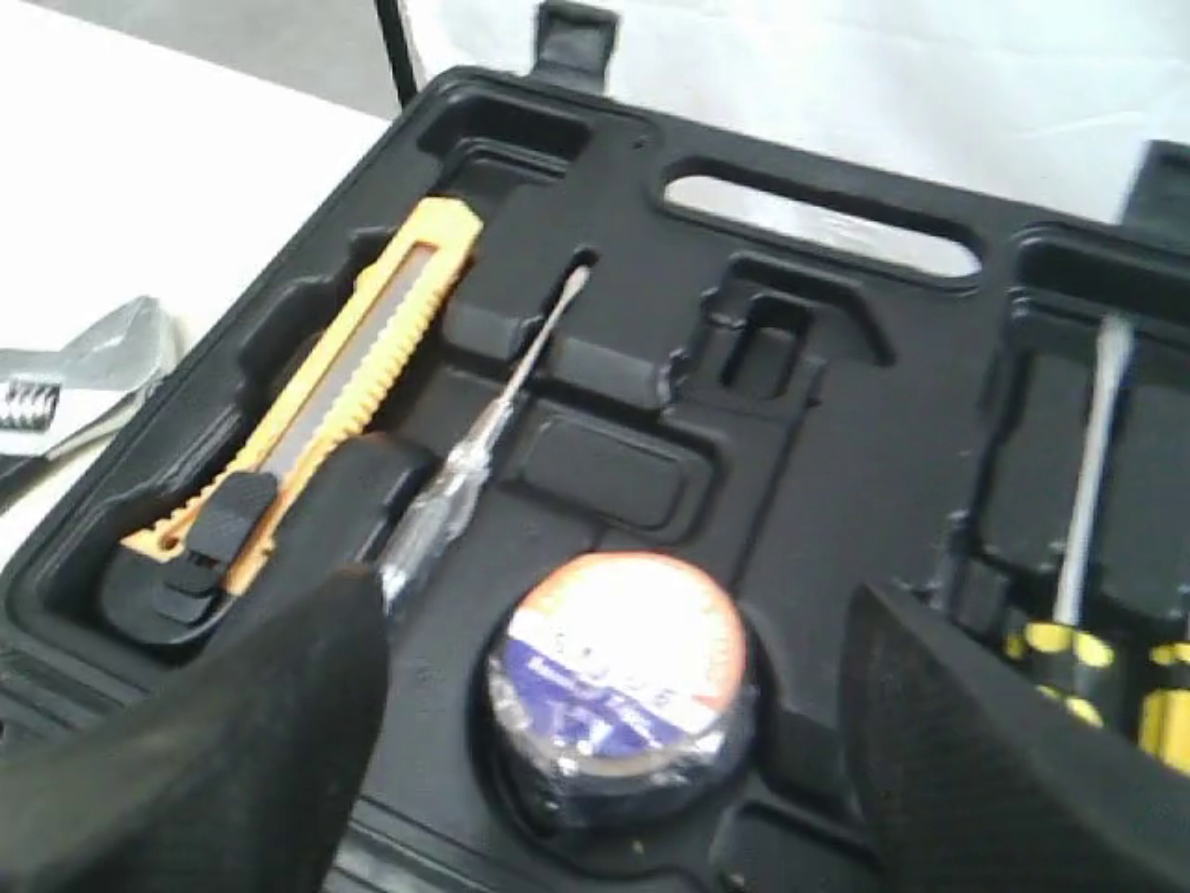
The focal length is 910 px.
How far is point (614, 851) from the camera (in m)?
0.171
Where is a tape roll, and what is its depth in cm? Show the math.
Position in the image: (618, 693)
Endpoints: (594, 556), (646, 816)
Size in the image = √((646 - 594)² + (816 - 556)²) = 265 px
Actual size ≈ 5.0 cm
Depth = focal length × actual size / size in the image = 910 × 5.0 / 265 = 17.2 cm
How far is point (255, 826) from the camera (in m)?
0.073
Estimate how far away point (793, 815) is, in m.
0.188
